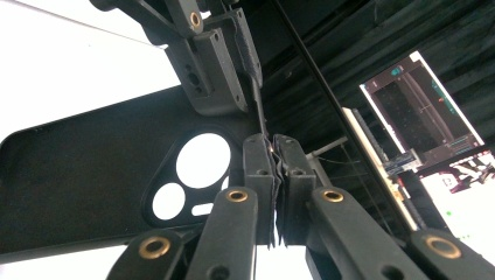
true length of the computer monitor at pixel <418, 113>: 60 cm
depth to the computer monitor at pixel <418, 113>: 143 cm
